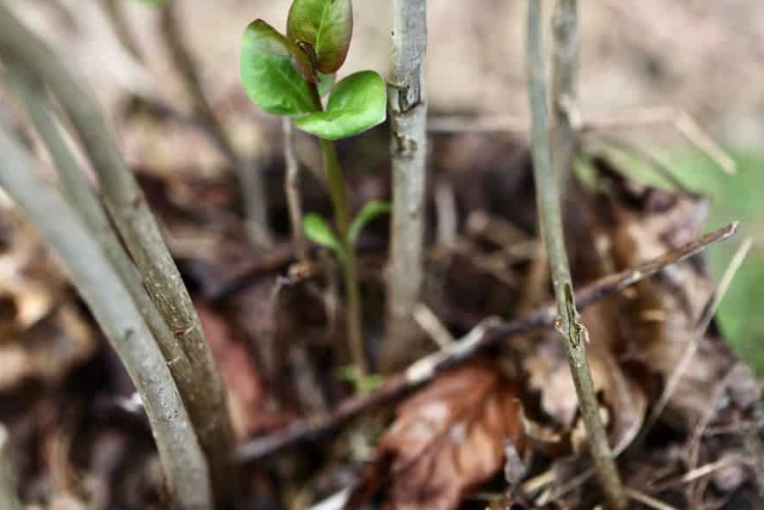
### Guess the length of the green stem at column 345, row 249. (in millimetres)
78 millimetres

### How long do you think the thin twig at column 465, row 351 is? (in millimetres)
154 millimetres

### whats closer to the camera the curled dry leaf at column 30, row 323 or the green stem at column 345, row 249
the green stem

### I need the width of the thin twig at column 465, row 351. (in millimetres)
6 millimetres

